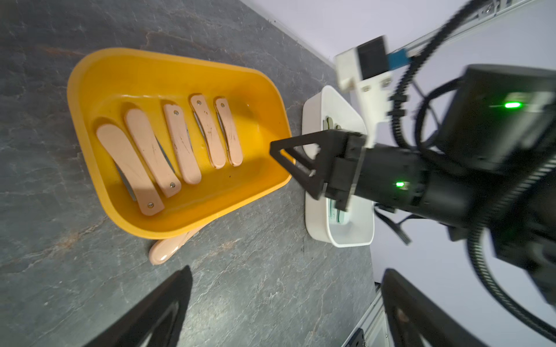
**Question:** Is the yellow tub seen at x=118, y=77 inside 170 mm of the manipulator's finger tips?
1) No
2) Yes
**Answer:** 1) No

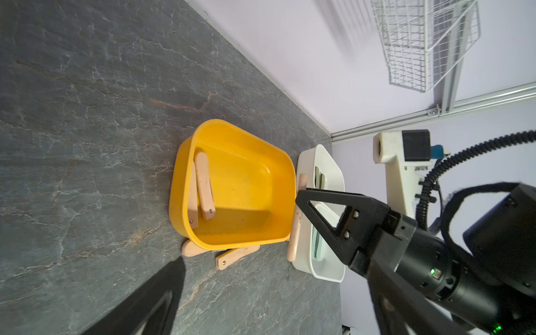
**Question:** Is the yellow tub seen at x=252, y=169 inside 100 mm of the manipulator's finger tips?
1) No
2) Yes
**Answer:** 1) No

